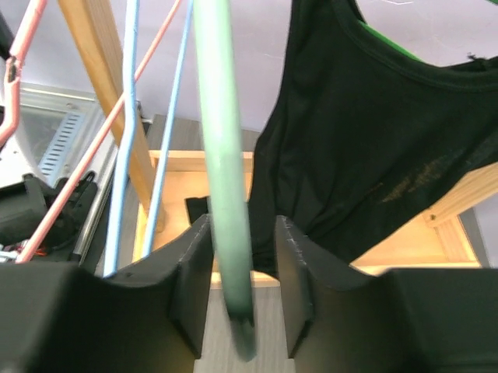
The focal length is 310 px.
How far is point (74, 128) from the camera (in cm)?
60.4
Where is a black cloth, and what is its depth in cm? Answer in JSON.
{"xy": [374, 130], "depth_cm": 29.3}
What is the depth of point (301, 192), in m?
0.400
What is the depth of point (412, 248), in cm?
55.3
